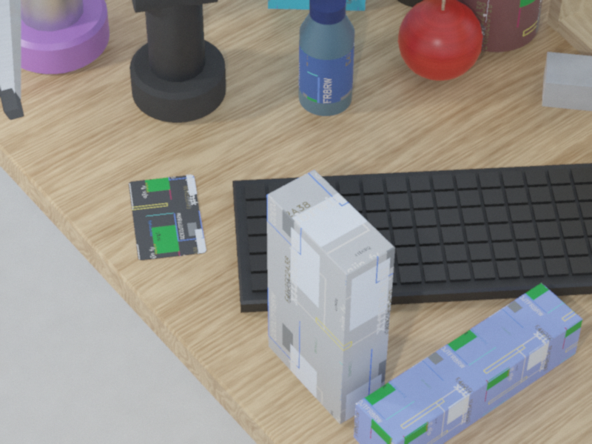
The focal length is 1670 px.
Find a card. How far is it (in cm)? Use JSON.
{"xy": [166, 217], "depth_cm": 134.1}
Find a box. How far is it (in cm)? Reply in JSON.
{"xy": [471, 373], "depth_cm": 118.6}
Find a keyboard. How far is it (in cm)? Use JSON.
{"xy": [450, 231], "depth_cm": 131.1}
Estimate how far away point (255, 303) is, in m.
1.268
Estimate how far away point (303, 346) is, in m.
1.199
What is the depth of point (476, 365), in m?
1.191
